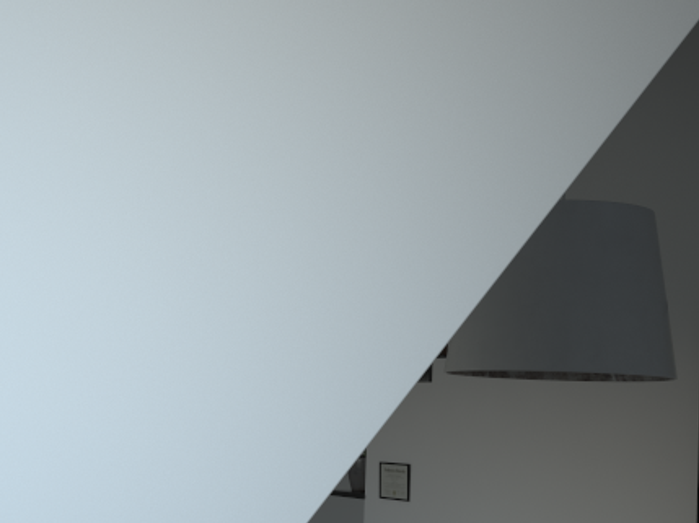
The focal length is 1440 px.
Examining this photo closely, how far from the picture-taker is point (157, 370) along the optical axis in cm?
120

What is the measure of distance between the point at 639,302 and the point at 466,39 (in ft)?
10.1

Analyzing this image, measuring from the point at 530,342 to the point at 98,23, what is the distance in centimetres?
322

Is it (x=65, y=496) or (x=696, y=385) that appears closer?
(x=65, y=496)

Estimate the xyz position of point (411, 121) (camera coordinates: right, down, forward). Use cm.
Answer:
(5, -13, 135)

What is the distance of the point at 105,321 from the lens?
1173mm

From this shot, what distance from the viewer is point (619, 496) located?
584 cm

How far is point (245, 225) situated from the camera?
1.25m

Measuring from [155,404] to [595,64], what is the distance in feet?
1.90

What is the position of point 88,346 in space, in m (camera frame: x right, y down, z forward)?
(-0.21, 0.07, 1.16)

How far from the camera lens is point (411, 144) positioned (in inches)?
53.3

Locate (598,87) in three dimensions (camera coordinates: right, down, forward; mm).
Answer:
(241, -169, 1480)

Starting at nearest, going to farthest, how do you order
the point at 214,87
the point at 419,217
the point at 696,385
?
the point at 214,87 < the point at 419,217 < the point at 696,385

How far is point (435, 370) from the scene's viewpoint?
694cm

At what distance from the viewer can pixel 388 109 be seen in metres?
1.34

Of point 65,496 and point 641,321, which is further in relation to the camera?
point 641,321

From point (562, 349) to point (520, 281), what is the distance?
245 millimetres

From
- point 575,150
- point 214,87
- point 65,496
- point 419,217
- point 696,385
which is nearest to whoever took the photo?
point 65,496

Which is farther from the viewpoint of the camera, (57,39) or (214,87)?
(214,87)

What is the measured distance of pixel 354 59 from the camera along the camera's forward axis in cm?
133

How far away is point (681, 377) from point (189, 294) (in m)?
4.65

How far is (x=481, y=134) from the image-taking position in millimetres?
1398

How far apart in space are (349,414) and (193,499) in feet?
0.56
